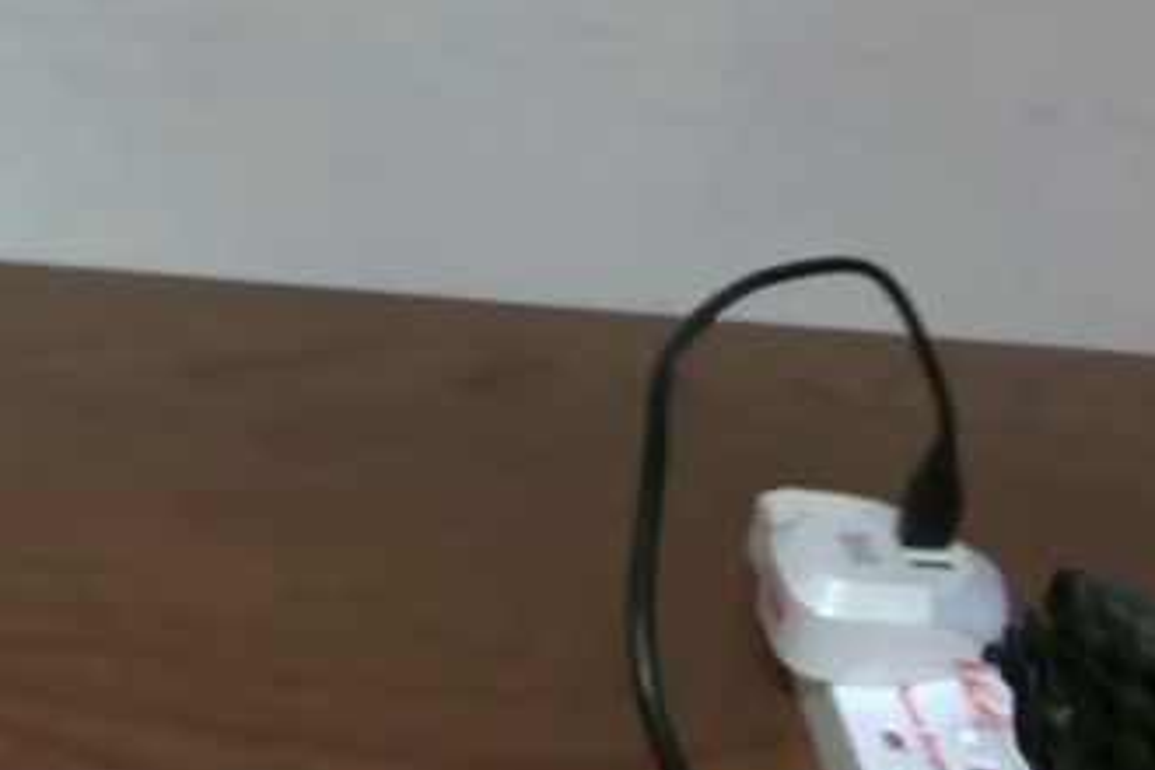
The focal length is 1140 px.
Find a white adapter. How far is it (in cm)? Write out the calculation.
Position in the image: (880, 614)
Endpoints: (761, 586), (1002, 586)
Apparent size = 1002 − 761 = 241 px
Physical size ≈ 7.2 cm
Depth = focal length × physical size ÷ apparent size = 1140 × 7.2 ÷ 241 = 34.1 cm
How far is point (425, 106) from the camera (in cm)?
60.3
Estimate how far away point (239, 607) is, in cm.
40.3
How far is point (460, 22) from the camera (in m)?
0.584
